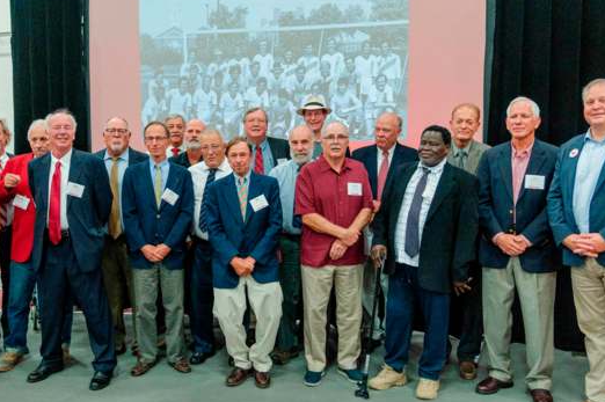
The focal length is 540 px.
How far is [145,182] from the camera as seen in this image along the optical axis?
3.31 metres

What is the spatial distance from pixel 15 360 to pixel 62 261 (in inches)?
35.5

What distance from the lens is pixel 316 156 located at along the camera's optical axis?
3.85 m

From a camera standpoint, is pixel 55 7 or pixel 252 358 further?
pixel 55 7

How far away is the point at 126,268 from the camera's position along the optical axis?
146 inches

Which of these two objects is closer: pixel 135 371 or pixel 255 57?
pixel 135 371

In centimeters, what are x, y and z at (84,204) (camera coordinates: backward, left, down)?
(-314, 132, 2)

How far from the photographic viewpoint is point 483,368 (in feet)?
12.2

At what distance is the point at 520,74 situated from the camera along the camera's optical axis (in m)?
4.29

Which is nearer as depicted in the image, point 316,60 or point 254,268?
point 254,268

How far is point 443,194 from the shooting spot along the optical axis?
10.2ft

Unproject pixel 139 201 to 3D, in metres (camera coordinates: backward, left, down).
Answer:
(-3.33, 1.03, 0.00)

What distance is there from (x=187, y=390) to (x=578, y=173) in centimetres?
249

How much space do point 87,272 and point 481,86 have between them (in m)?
3.42

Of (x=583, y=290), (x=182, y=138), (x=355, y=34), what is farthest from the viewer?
(x=355, y=34)

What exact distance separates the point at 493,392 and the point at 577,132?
81.9 inches

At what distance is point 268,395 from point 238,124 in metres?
3.04

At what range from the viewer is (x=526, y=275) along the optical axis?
3.15 m

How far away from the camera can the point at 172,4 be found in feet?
18.1

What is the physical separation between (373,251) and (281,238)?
0.64 metres

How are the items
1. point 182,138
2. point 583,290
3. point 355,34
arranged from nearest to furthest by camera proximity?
point 583,290, point 182,138, point 355,34

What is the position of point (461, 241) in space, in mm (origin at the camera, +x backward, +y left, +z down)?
(-3145, -893, 226)

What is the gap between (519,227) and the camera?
3.15m
